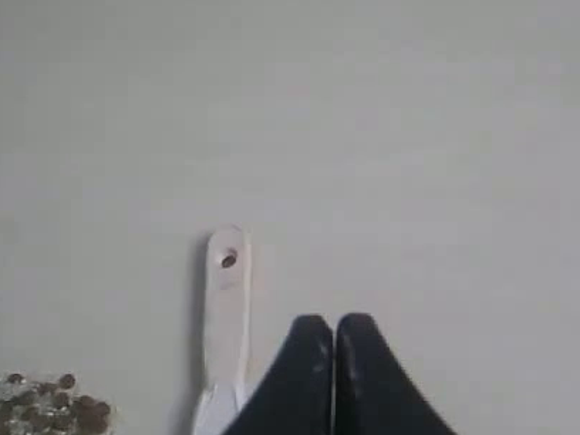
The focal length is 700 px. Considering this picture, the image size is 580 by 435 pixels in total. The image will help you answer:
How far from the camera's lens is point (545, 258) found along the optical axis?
37.9 cm

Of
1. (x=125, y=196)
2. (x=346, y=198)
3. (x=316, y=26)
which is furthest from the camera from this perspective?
(x=316, y=26)

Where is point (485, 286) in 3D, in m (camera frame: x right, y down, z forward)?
(0.106, 0.037, 0.378)

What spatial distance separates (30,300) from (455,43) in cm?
32.5

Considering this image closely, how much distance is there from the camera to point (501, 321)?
365 millimetres

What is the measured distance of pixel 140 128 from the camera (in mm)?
500

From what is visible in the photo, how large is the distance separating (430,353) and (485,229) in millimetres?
81

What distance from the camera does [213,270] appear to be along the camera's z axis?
42.1 cm

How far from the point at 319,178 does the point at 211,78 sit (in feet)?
0.43

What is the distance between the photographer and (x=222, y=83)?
50.9cm

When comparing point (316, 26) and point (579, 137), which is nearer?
point (579, 137)

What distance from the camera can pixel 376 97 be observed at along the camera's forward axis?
47.1 cm

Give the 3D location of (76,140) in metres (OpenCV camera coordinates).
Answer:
(-0.151, -0.055, 0.506)

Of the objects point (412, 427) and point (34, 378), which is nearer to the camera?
point (412, 427)

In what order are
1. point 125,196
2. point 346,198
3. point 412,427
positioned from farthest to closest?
point 125,196
point 346,198
point 412,427

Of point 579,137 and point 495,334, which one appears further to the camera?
point 579,137

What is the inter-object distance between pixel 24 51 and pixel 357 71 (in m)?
0.28

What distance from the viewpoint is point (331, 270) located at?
1.326 feet

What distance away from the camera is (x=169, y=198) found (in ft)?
1.51

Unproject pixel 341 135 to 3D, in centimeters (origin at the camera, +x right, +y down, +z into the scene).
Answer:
(3.4, -5.4, 45.9)

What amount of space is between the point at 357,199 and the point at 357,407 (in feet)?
1.12

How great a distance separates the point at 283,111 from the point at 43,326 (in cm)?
20.2

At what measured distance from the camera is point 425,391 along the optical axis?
1.161ft
